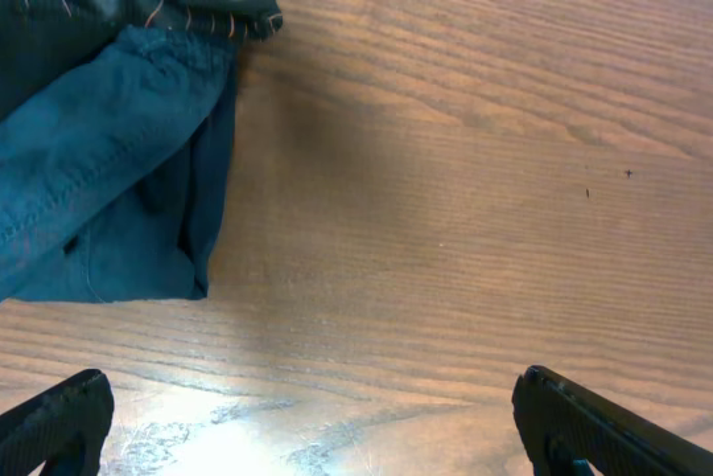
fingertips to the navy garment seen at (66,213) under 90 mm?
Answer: nope
